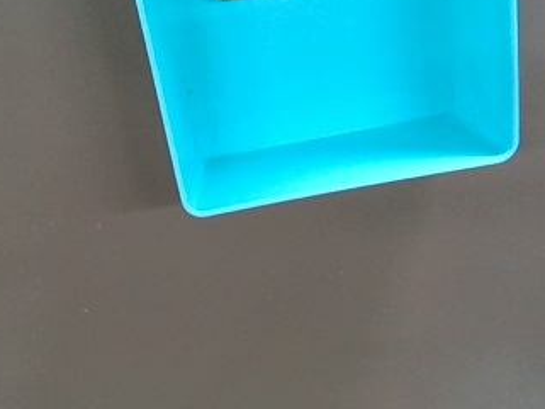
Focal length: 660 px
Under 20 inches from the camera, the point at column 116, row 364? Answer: No
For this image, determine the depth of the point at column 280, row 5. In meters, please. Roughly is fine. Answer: 0.53 meters
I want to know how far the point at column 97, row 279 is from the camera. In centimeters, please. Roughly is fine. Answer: 60 centimeters
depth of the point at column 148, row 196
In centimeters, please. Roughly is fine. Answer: 58 centimeters
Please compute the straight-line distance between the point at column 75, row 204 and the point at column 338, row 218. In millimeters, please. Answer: 237 millimeters
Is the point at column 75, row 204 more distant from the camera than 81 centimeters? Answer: No
